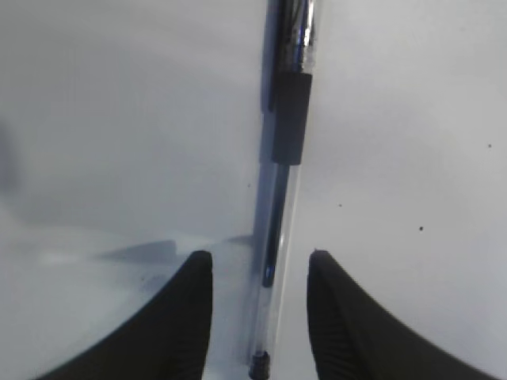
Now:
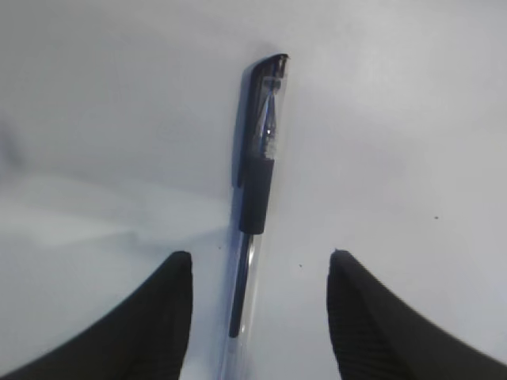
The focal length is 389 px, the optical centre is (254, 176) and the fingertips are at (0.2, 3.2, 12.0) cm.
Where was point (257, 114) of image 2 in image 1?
[292, 16]
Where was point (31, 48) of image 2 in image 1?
out of view
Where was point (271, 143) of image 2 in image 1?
[309, 54]
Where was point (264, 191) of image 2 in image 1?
[302, 113]
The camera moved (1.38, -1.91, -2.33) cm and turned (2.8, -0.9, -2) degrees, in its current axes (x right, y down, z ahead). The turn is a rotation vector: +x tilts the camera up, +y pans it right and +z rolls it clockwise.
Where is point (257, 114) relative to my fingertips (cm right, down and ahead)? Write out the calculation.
Same point in image 1: (292, 16)
Lens distortion: small
Without the rotation = (292, 16) rotated by (-2.8, 0.9, 2) degrees = (303, 39)
Disparity in y = 39 - 114 = -75 px
Pixels from centre = 39 - 176 = -137 px
Depth = (focal length * move down - pixels from centre * move ahead) / disparity = (389 * (-1.91) - (-137) * (-2.33)) / (-75) = (-742.99 - 319.21) / (-75) = -1062.2 / (-75) = 14.2 cm
Right of the camera = (x - centre x) * depth / focal length = (257 - 254) * 14.2 / 389 = 0.1 cm
Down from the camera = (y - centre y) * depth / focal length = (114 - 176) * 14.2 / 389 = -2.3 cm
Offset = (right, down, depth) - fingertips = (0.1, -2.3, 14.2) - (0.2, 3.2, 12.0) = (-0.1, -5.5, 2.2) cm
Between the fingers? no
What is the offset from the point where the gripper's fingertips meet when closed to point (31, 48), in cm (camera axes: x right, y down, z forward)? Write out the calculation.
Same point in image 1: out of view, so can't triangulate
Depth by eye: about 13.2 cm
Right of the camera = (x - centre x) * depth / focal length = (31 - 254) * 13.2 / 389 = -7.6 cm
Down from the camera = (y - centre y) * depth / focal length = (48 - 176) * 13.2 / 389 = -4.3 cm
Offset = (right, down, depth) - fingertips = (-7.6, -4.3, 13.2) - (0.2, 3.2, 12.0) = (-7.8, -7.5, 1.2) cm
Between the fingers? no
